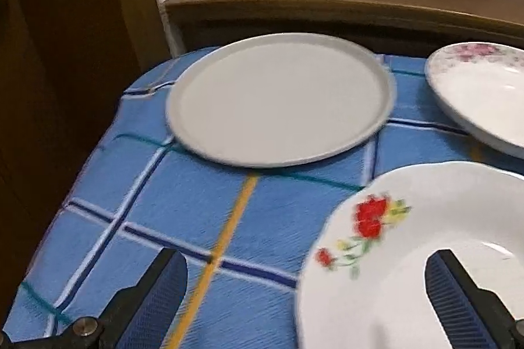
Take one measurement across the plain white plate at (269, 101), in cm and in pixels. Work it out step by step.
Real span ≈ 20.2 cm
Edge pixels: (167, 118), (393, 81)
Span in the image = sqrt((393 - 167)^2 + (118 - 81)^2) = 229 px
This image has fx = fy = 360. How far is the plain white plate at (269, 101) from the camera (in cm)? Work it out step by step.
Depth = focal length * real span / span in the image = 360 * 20.2 / 229 = 31.8 cm
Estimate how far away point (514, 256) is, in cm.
18.2
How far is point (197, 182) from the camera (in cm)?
24.7
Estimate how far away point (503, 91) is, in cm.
30.6
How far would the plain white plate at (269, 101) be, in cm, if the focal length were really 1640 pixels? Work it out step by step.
Depth = focal length * real span / span in the image = 1640 * 20.2 / 229 = 144.7 cm
